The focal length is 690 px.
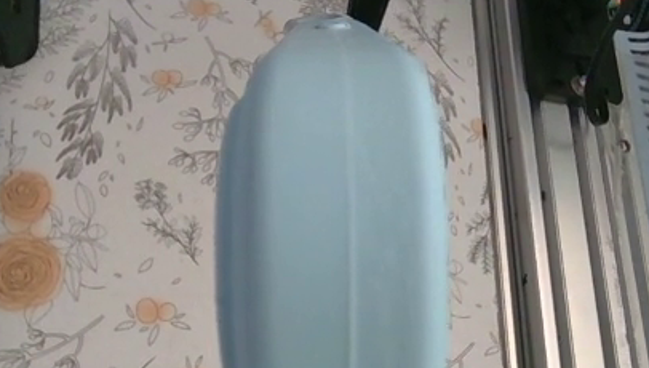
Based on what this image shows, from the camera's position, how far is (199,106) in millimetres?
405

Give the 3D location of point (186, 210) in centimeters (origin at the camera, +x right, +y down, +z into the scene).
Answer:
(-7.6, 1.5, 37.7)

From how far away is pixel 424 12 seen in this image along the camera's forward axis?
1.582 feet

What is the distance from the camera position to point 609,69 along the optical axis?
0.490 meters

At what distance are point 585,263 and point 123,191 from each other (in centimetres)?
28.2

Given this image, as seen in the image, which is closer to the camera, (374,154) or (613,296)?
(374,154)

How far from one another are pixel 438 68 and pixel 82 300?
0.883 feet

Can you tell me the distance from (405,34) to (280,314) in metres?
0.435

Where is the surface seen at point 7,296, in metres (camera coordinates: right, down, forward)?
(-0.155, 0.055, 0.334)

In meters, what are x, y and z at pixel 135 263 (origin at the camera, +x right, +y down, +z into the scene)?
(-0.099, 0.041, 0.358)

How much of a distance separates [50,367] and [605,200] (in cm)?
34.9

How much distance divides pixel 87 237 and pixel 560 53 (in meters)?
0.336

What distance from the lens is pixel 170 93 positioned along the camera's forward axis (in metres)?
0.403

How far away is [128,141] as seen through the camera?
0.384 m

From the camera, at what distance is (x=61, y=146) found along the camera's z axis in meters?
0.373

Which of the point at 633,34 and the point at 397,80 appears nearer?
the point at 397,80

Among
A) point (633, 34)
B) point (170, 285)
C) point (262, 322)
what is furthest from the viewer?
point (633, 34)

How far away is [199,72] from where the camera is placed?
1.359 feet

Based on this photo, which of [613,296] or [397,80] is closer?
[397,80]

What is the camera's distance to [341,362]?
2.07 inches

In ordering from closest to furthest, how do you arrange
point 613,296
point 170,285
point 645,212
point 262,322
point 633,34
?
point 262,322, point 170,285, point 613,296, point 645,212, point 633,34

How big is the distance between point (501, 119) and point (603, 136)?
2.97 inches

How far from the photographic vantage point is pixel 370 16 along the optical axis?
16.9 centimetres
